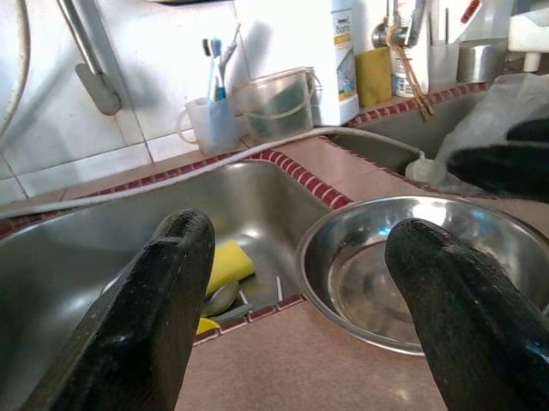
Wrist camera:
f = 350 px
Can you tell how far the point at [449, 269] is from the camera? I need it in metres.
0.075 m
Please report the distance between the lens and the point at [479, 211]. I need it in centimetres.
23.6 cm
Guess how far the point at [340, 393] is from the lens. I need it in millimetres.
172 mm
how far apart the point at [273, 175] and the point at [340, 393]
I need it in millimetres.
352 mm
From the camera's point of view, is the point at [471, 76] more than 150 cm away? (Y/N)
N
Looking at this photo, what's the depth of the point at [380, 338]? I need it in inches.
6.8 in
